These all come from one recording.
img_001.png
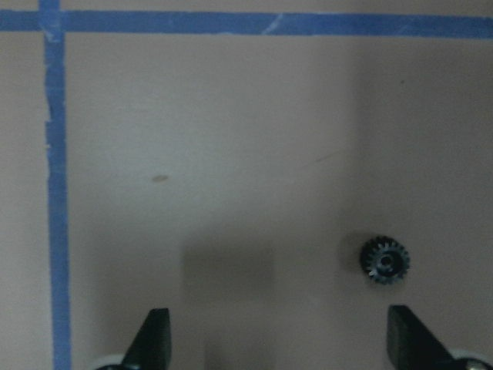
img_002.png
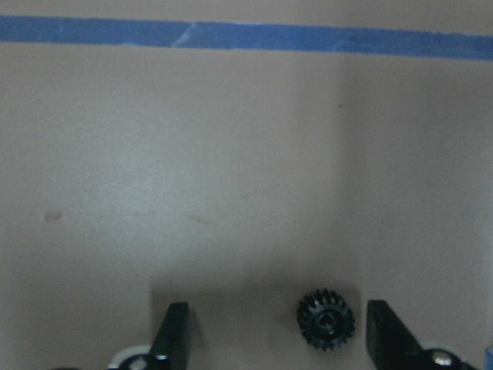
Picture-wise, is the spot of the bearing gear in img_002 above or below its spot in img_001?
Below

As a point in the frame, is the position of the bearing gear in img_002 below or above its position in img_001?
Below

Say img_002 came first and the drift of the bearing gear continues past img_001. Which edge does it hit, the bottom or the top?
The top

